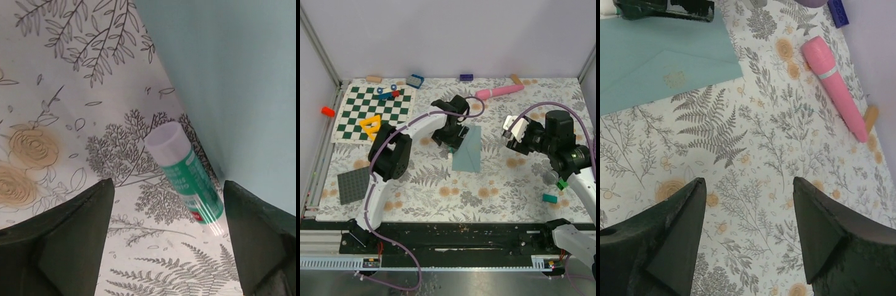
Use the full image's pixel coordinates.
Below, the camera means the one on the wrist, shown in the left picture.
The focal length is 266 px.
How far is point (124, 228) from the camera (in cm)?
18.7
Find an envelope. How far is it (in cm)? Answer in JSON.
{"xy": [253, 86], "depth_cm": 12.0}
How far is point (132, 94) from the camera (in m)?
0.126
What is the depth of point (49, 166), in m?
0.155
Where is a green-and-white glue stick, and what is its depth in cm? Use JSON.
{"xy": [186, 174], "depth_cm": 13.0}
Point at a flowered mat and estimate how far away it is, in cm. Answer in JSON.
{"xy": [0, 74], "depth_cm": 12.2}
